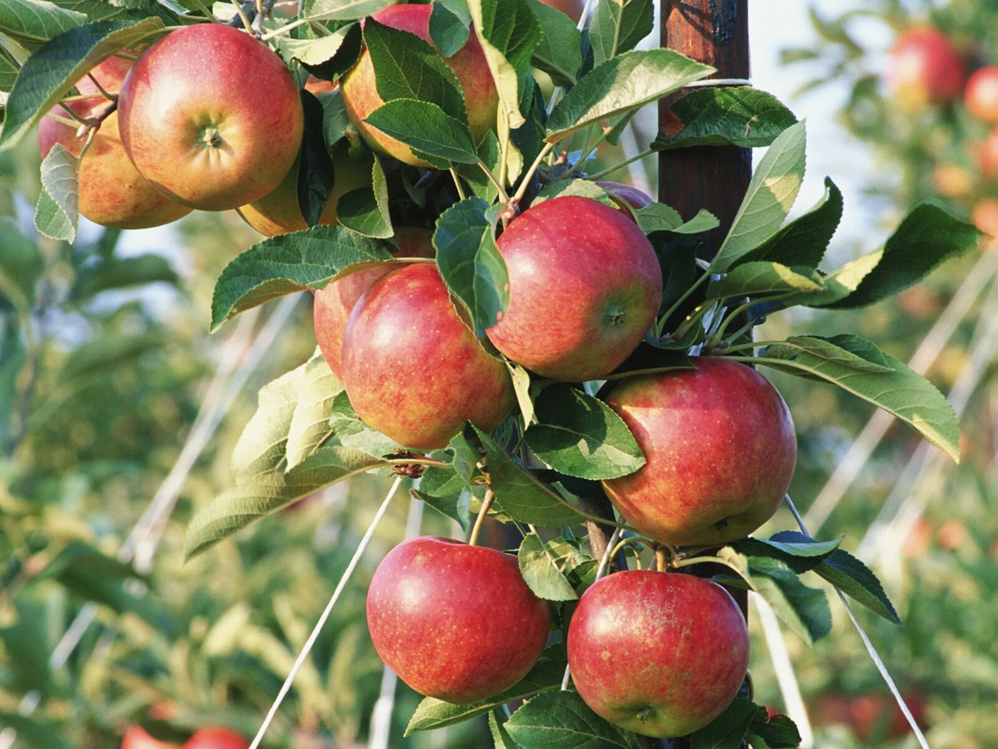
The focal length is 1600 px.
the apple seen at x=703, y=452 measured width: 7.7 cm.
the apple seen at x=703, y=452 camera depth: 61.1 cm.
